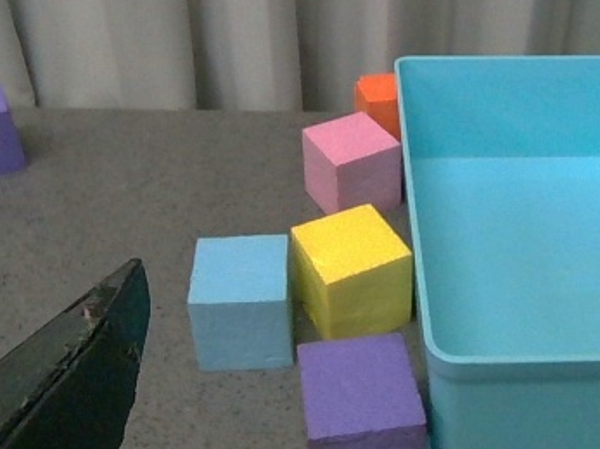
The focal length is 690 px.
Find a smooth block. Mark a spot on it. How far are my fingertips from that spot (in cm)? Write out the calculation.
Where the fingertips would meet: at (415, 278), depth: about 10.0 cm
Smooth block: at (239, 297), depth: about 40.7 cm
Forward = object depth - fingertip depth = 40.7 - 10.0 = 30.7 cm
Right of the fingertips: about -8.0 cm
Down from the fingertips: about 8.0 cm
Distance = sqrt(forward^2 + right^2 + down^2) = sqrt(30.7^2 + (-8.0)^2 + 8.0^2) = 32.7 cm
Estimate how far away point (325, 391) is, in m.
0.351
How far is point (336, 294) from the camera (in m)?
0.422
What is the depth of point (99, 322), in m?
0.083
